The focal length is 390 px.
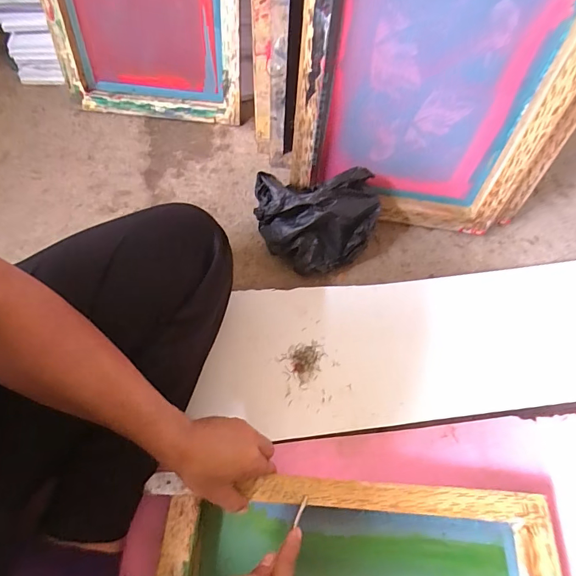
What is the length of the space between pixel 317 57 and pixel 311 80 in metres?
0.030

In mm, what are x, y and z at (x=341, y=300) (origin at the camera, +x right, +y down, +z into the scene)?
(88, 21, 649)

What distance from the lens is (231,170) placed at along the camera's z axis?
0.777 metres

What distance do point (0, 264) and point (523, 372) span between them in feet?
2.263

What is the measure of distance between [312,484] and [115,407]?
266 mm

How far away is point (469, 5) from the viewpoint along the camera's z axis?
18.61 inches

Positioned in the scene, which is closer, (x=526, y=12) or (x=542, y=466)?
(x=526, y=12)

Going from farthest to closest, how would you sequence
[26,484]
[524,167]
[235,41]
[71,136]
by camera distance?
[71,136] → [235,41] → [524,167] → [26,484]

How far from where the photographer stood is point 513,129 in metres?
0.591

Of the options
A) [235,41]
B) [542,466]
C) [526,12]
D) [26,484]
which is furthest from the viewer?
[235,41]

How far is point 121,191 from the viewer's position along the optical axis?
0.734 m

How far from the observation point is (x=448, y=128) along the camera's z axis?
1.968 feet

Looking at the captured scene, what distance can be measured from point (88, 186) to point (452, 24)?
64.7 cm

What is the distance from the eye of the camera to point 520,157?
0.592 meters

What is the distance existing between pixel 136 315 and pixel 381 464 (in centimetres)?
37.8

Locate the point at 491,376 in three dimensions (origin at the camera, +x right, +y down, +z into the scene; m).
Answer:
(0.316, 0.138, 0.610)

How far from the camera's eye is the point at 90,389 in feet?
1.200

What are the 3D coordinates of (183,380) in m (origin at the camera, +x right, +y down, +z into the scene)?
(-0.136, 0.119, 0.507)

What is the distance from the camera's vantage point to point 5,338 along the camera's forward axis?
0.326 metres

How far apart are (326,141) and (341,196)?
109 millimetres

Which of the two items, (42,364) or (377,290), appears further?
(377,290)

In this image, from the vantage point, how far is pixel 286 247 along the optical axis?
65.4 cm

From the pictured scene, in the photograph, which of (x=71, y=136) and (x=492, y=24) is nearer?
(x=492, y=24)
